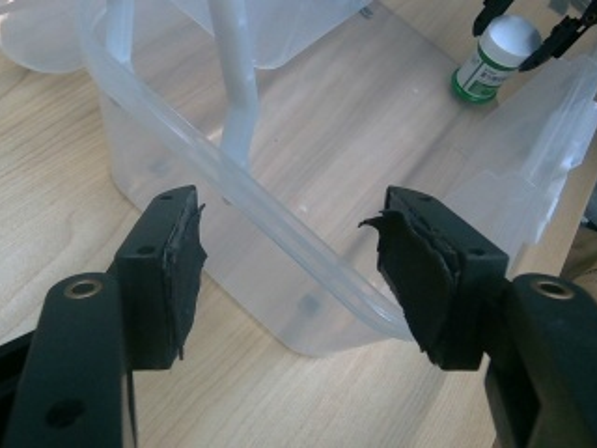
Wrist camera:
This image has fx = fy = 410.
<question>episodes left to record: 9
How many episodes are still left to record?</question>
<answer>There are 9 episodes left to record.</answer>
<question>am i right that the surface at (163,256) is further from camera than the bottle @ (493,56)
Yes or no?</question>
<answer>No</answer>
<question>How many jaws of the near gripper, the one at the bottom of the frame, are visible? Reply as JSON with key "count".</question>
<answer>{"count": 2}</answer>
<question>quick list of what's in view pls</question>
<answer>clear plastic bin, small bottle, black grippers, wooden table</answer>
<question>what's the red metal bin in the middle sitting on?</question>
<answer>It's clear plastic, not red metal; on a wood-look table.</answer>
